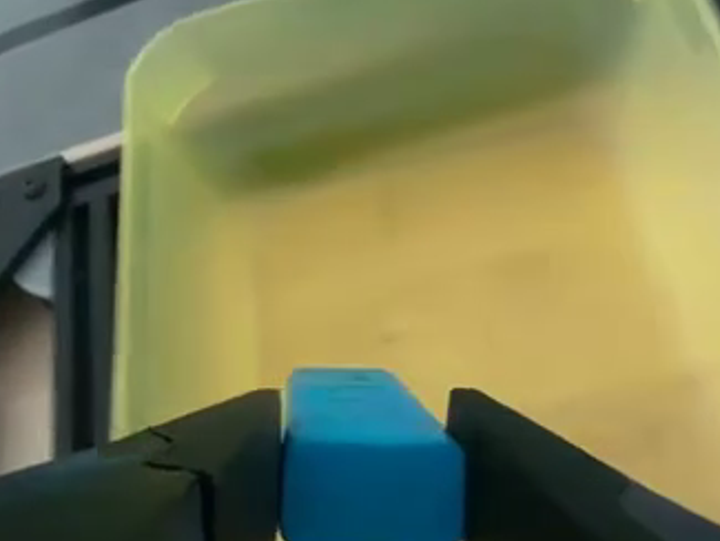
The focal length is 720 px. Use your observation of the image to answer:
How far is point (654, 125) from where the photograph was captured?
19.6cm

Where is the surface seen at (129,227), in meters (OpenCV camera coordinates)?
(-0.054, -0.010, 0.163)

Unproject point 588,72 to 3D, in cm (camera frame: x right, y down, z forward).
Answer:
(6.5, -5.6, 21.3)

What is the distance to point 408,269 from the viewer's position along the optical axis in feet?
0.70

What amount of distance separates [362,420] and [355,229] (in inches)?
5.13

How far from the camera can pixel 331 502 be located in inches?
3.44

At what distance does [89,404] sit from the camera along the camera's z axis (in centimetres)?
20.0

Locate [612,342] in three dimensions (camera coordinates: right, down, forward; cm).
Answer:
(6.5, 1.9, 19.2)

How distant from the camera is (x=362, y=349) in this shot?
0.20 m

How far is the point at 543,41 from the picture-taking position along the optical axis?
204 mm

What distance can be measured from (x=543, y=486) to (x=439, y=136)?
6.68 inches

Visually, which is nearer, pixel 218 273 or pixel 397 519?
pixel 397 519

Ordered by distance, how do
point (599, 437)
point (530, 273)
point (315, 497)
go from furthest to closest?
point (530, 273) → point (599, 437) → point (315, 497)

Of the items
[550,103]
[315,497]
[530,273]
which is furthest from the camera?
[550,103]

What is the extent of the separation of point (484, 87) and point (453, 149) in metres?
0.02

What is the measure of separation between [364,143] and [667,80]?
0.290 feet

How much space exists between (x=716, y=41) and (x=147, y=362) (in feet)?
0.45

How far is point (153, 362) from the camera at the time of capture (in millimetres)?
161

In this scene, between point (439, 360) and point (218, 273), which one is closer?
point (439, 360)

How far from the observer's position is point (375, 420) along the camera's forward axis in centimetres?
9.9

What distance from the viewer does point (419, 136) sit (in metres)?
0.23

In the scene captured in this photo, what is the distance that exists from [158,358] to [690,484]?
128 mm

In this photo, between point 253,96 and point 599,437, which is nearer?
point 599,437
